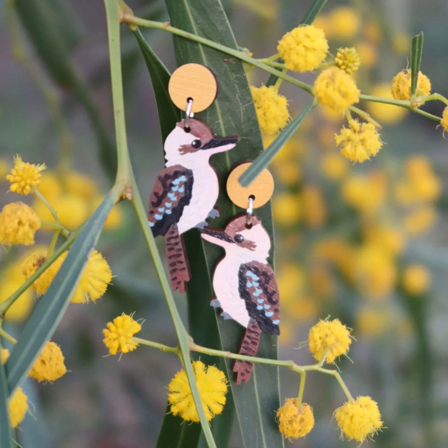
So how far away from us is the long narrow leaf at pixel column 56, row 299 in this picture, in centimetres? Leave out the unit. 16.1
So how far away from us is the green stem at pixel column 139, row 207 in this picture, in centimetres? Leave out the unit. 17.4
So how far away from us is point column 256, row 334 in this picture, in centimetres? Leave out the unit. 19.1
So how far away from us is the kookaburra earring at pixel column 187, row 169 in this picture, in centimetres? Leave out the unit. 18.8
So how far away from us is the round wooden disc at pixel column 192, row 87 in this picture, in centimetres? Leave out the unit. 18.9
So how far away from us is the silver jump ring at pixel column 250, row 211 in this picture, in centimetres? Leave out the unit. 19.0
